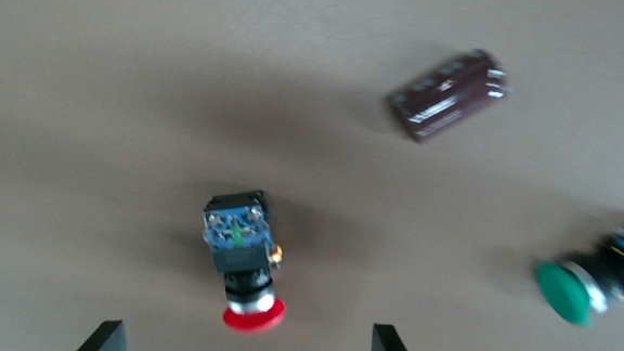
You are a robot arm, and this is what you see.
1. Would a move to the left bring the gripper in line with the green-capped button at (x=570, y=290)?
Nope.
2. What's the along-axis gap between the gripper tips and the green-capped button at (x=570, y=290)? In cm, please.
7.6 centimetres.
